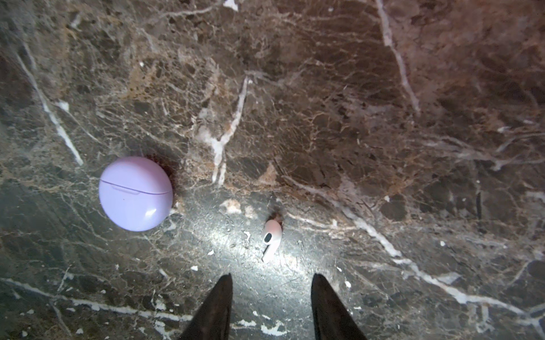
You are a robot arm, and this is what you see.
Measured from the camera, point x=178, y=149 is 138 millimeters away.
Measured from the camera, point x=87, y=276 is 171 millimeters away.
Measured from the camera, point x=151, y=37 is 126 millimeters away.
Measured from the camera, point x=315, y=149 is 126 millimeters away.
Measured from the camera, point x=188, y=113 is 132 millimeters away.
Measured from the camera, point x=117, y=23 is 128 millimeters away.
